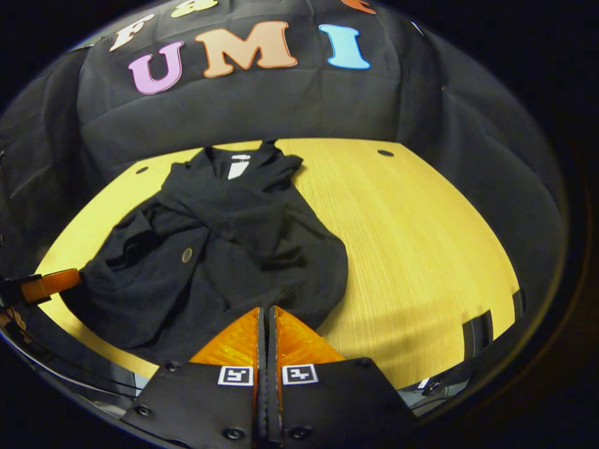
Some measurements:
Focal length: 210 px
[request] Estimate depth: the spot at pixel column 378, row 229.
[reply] The spot at pixel column 378, row 229 sits about 12.1 inches away.
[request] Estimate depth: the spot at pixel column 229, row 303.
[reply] The spot at pixel column 229, row 303 sits about 7.8 inches away.
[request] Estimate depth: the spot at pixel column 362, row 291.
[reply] The spot at pixel column 362, row 291 sits about 8.7 inches away.
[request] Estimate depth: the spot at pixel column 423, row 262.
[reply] The spot at pixel column 423, row 262 sits about 10.0 inches away.
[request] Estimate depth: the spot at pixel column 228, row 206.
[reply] The spot at pixel column 228, row 206 sits about 12.2 inches away.
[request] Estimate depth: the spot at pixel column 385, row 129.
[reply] The spot at pixel column 385, row 129 sits about 29.2 inches away.
